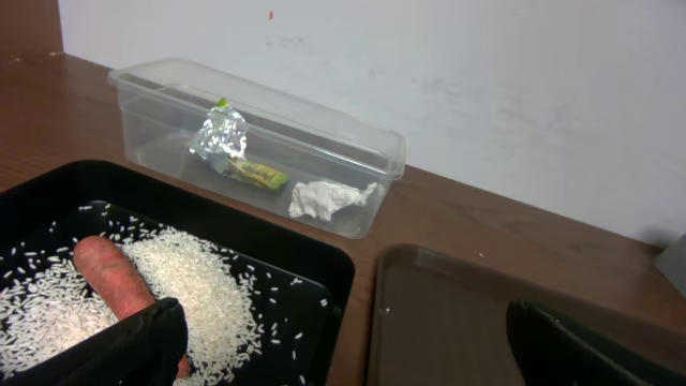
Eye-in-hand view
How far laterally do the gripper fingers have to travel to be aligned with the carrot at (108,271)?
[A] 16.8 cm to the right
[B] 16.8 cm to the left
[B]

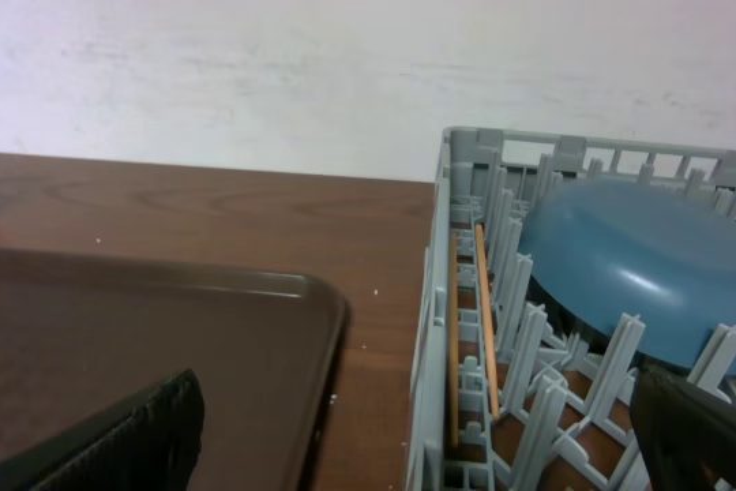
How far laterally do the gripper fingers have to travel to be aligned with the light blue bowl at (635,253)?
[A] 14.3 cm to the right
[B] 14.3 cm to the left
[A]

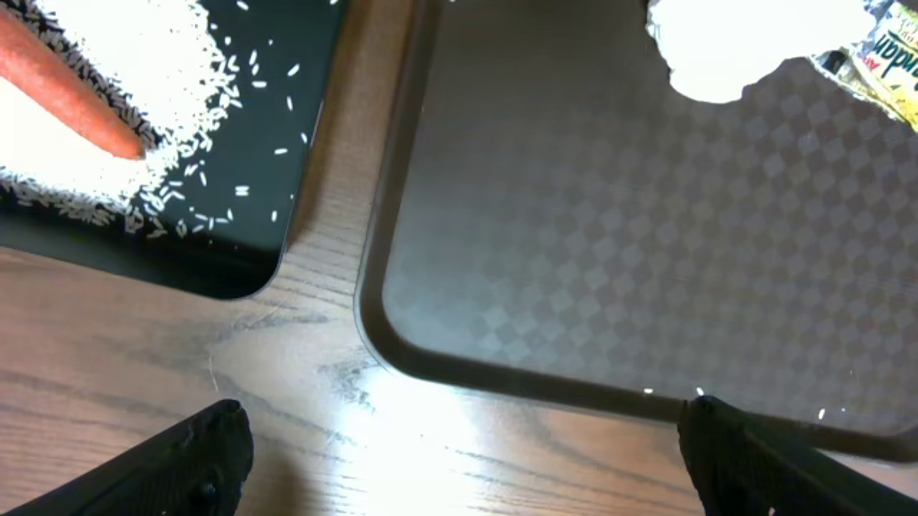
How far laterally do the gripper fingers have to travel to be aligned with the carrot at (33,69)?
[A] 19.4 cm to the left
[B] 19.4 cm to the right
[A]

